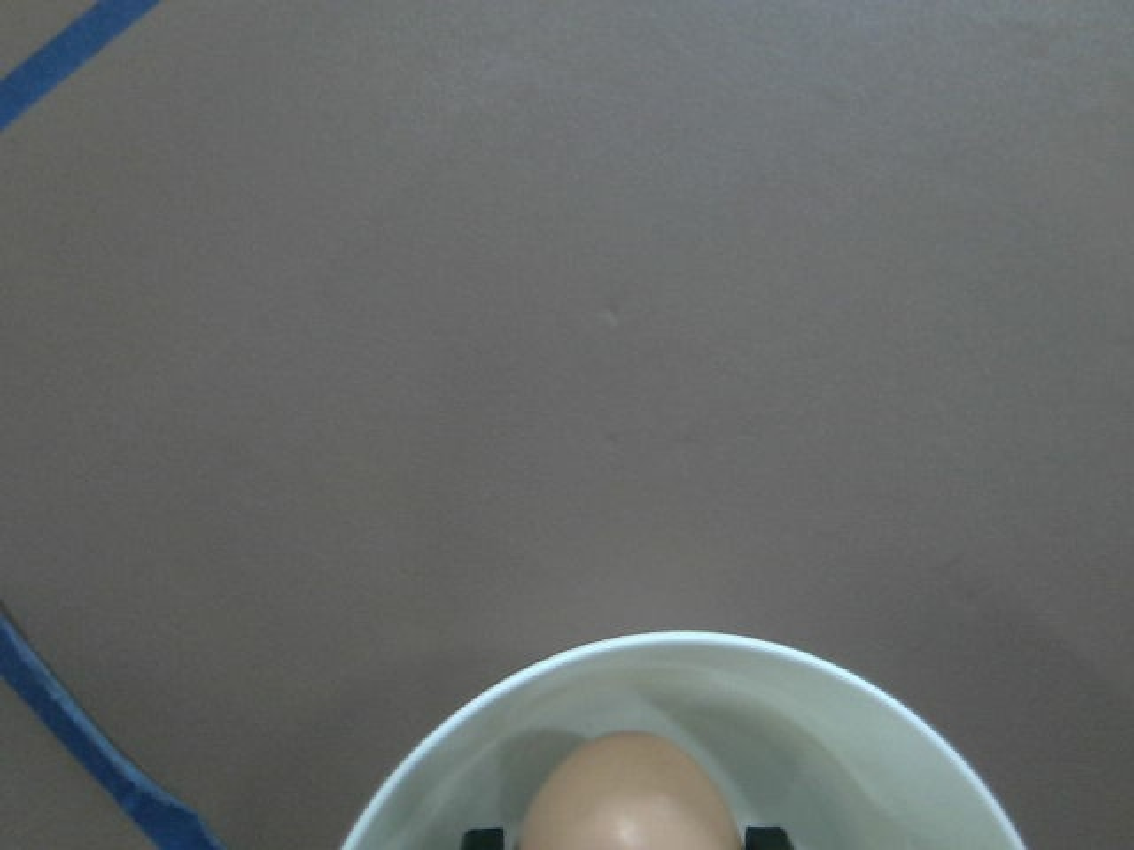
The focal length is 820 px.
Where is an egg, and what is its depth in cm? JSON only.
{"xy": [628, 792], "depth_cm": 15.4}
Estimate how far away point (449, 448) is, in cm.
18.5
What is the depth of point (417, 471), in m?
0.183
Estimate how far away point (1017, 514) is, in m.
0.190
